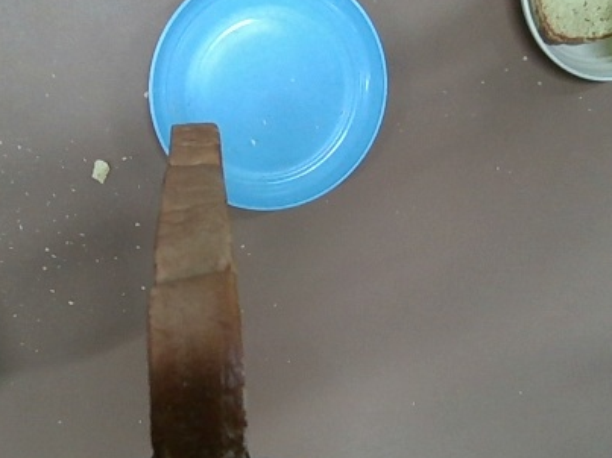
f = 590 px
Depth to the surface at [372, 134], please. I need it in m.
Approximately 0.515 m.
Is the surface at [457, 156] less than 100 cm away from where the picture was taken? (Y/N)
Y.
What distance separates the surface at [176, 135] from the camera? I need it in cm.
Approximately 19.4 cm.
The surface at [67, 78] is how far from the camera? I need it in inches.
Approximately 17.7 in.
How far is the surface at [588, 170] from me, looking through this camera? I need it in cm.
Approximately 61.4 cm.
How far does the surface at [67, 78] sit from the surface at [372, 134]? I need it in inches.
Approximately 10.2 in.
